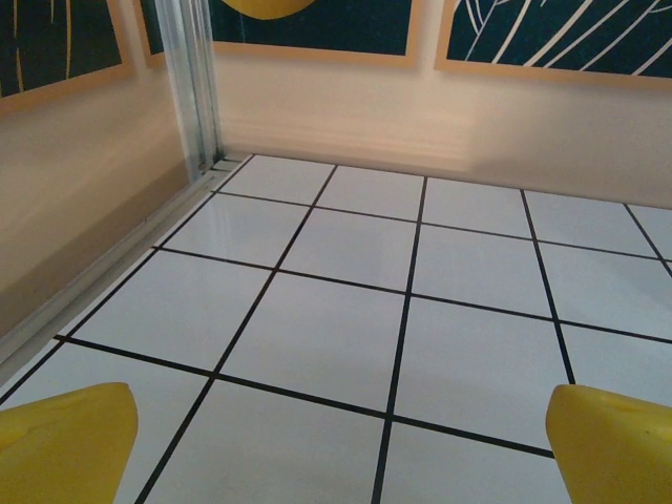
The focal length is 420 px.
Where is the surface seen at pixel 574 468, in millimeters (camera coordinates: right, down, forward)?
(50, 44, 85)

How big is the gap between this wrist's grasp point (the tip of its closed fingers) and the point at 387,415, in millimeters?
136

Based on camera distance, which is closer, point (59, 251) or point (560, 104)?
point (59, 251)

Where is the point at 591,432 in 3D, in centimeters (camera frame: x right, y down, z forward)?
(5.0, 3.4, 7.9)

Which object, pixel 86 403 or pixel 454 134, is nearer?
pixel 86 403

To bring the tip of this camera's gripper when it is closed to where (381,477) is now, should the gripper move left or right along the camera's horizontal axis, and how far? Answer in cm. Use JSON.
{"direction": "right", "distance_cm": 2.1}

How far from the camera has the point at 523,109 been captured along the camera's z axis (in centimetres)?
42.4

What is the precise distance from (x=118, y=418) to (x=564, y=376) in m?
0.239

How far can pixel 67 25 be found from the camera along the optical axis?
32.5 centimetres

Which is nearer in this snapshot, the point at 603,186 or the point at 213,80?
the point at 603,186

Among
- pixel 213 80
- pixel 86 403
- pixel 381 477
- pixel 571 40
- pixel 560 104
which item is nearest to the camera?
pixel 86 403

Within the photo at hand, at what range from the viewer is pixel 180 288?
0.966 feet

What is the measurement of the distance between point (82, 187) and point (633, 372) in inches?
16.86

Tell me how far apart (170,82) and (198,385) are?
36.1 cm

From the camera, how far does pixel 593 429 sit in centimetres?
7.9

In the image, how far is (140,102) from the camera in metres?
0.414

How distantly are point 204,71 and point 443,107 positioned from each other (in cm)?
27.3

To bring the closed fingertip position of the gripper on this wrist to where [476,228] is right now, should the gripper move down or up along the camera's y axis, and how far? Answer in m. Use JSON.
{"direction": "up", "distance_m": 0.058}

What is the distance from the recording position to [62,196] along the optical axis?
1.099ft

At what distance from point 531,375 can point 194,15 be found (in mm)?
464

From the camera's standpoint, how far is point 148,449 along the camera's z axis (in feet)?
0.648

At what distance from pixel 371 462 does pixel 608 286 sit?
0.231 m

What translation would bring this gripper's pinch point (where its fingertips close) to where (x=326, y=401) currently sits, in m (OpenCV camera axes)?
(-0.006, 0.045, 0.130)

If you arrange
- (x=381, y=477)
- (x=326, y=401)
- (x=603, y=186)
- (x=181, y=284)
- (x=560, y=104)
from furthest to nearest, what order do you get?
(x=603, y=186), (x=560, y=104), (x=181, y=284), (x=326, y=401), (x=381, y=477)

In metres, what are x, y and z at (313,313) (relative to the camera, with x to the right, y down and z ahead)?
(-0.014, 0.039, 0.277)

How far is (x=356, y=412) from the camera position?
21.9cm

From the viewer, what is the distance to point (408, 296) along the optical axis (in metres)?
0.294
